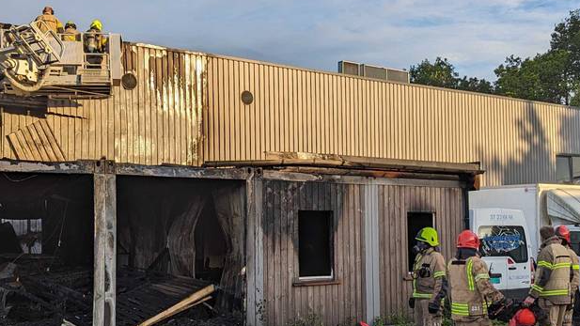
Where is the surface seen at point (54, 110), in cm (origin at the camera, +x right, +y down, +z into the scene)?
(-503, -112, 1717)

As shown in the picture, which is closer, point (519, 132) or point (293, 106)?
point (293, 106)

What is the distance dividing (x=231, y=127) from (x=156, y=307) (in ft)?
25.7

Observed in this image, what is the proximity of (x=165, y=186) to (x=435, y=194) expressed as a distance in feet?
17.3

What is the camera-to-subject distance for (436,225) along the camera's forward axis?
15.0 m

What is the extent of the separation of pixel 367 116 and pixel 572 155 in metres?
10.8

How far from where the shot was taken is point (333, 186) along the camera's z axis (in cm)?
1387

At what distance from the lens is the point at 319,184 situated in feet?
45.1

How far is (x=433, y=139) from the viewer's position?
975 inches

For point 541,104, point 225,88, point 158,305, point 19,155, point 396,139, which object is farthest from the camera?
point 541,104

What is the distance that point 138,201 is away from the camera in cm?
1463

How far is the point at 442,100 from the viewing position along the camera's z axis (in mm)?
25290

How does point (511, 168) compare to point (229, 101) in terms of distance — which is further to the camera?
point (511, 168)

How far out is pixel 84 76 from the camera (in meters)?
16.2

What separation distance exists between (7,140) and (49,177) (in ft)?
19.9

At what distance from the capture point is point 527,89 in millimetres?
48665

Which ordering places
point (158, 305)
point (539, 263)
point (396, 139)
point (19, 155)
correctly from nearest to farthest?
point (539, 263) < point (158, 305) < point (19, 155) < point (396, 139)

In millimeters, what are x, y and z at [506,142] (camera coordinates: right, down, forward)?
(7506, -714, 27176)

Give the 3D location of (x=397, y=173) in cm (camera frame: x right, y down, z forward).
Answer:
(201, 20, 1470)

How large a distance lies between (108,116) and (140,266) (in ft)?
13.7

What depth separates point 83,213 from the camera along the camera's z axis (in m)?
16.2

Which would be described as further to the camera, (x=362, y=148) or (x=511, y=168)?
(x=511, y=168)

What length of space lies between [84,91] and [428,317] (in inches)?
370
